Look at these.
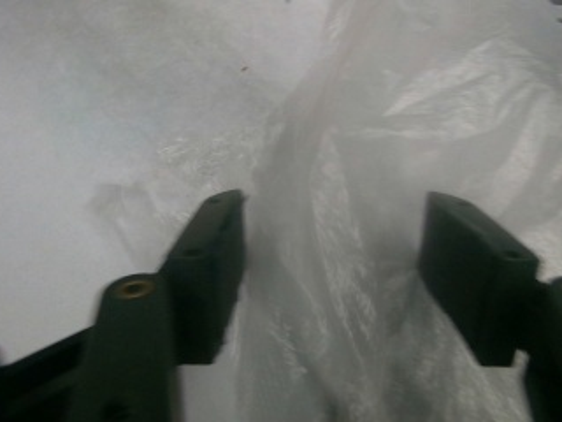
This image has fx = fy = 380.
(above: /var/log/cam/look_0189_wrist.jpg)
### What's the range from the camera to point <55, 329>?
approximately 3.9 inches

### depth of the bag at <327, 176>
approximately 4.6 inches

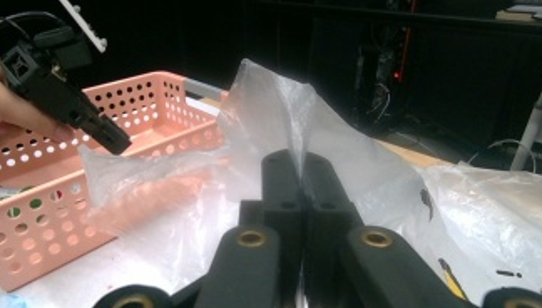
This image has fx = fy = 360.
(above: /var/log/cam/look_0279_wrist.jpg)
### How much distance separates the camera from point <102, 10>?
approximately 48.1 inches

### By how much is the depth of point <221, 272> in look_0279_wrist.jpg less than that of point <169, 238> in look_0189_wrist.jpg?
1.9 inches

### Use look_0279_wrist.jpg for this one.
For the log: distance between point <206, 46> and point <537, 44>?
approximately 51.7 inches

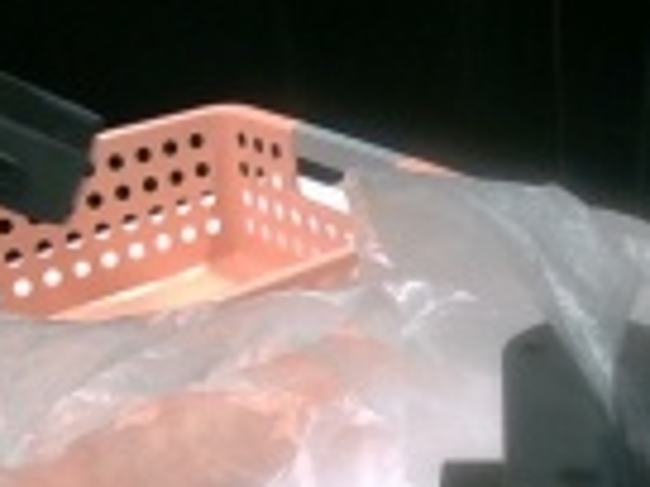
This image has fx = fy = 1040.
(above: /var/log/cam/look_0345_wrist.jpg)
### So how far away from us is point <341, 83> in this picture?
approximately 67.8 inches

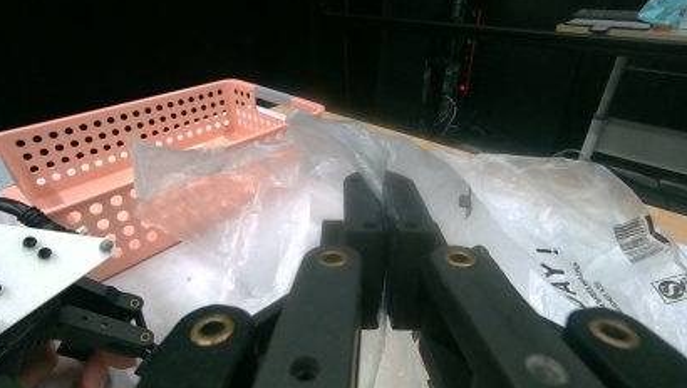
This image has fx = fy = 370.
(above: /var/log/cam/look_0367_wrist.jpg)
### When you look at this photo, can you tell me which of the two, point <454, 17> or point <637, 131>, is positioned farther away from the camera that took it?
point <454, 17>

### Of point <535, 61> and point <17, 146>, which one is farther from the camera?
point <535, 61>

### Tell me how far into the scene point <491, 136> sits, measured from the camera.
approximately 77.5 inches

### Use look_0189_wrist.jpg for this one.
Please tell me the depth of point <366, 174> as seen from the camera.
approximately 4.6 inches

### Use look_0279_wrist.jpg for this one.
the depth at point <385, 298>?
approximately 2.2 inches

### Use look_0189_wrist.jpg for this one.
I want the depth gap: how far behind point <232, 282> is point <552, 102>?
approximately 1.7 inches

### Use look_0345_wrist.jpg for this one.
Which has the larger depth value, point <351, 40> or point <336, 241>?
point <351, 40>

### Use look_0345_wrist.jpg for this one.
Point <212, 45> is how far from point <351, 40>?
approximately 9.4 inches

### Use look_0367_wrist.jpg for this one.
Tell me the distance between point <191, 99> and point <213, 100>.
approximately 1.2 inches

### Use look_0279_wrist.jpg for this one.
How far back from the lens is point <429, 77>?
approximately 74.5 inches

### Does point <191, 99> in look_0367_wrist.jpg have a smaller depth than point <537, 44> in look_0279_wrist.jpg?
yes

